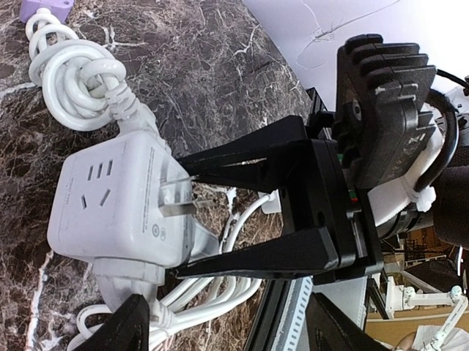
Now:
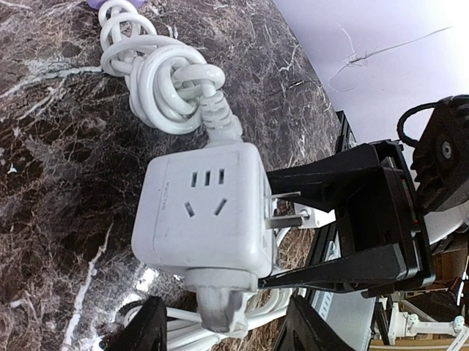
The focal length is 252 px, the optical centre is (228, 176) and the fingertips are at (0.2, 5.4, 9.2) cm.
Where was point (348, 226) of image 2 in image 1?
[289, 208]
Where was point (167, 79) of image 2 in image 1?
[71, 80]
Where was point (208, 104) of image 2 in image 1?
[111, 96]
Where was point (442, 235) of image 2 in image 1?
[390, 214]
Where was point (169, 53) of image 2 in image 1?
[66, 54]
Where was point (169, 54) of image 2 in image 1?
[67, 56]
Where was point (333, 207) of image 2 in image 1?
[274, 187]
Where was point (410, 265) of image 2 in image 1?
[343, 252]
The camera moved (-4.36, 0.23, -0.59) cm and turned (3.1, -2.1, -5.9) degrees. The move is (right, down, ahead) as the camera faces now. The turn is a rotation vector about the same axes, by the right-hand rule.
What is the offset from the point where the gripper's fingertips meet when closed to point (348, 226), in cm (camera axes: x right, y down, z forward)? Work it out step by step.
Same point in image 1: (289, 208)
Lens distortion: too large to triangulate
Depth by eye ≈ 16.9 cm
Right of the camera ≈ 8.9 cm
Down from the camera ≈ 3.7 cm
From the fingertips = (right, down, depth) − fingertips = (8.9, 3.7, 16.9) − (0.2, 5.4, 9.2) = (8.7, -1.7, 7.7) cm
Between the fingers? no
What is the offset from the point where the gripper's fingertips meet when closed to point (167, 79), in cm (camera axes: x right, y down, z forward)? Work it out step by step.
Same point in image 1: (71, 80)
Lens distortion: too large to triangulate
Depth by eye ≈ 11.6 cm
Right of the camera ≈ -3.0 cm
Down from the camera ≈ -4.8 cm
From the fingertips = (right, down, depth) − fingertips = (-3.0, -4.8, 11.6) − (0.2, 5.4, 9.2) = (-3.2, -10.2, 2.4) cm
Between the fingers? no
